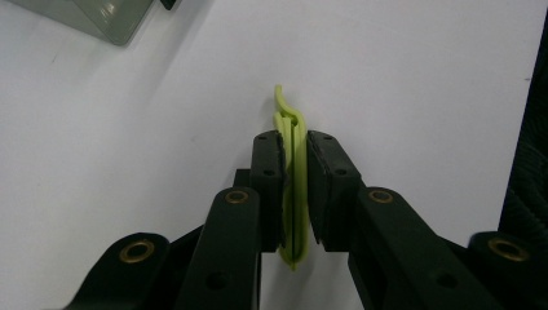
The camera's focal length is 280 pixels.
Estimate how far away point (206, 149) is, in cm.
11.2
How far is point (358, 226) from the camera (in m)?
0.075
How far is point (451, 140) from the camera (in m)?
0.114
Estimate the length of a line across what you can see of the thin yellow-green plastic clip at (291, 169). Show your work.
Physical size ≈ 5.8 cm
Edges: (289, 106), (296, 268)
Size in pixels = sqrt((296 - 289)^2 + (268 - 106)^2) = 162 px
